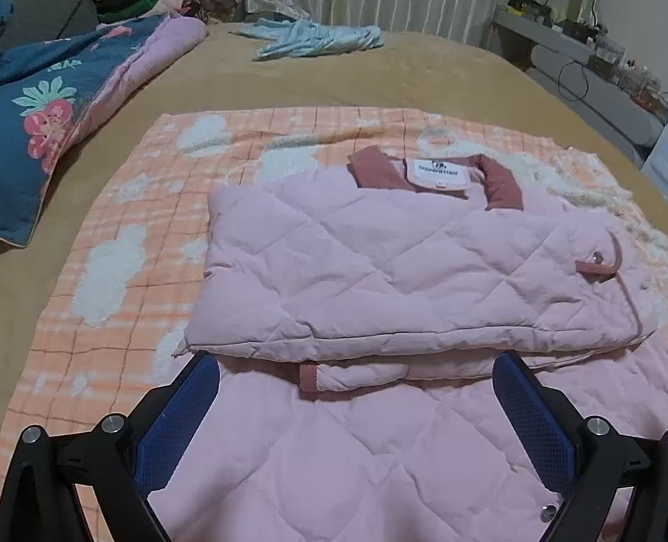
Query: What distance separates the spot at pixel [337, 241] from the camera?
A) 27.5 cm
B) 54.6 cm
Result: A
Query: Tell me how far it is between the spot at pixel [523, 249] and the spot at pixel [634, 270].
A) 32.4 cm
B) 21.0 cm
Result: B
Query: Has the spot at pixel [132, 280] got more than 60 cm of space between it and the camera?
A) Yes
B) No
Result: B
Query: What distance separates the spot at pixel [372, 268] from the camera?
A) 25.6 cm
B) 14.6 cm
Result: A
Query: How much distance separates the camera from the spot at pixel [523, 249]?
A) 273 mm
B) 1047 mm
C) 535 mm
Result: A
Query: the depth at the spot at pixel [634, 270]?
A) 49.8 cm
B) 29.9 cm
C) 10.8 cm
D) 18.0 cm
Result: B
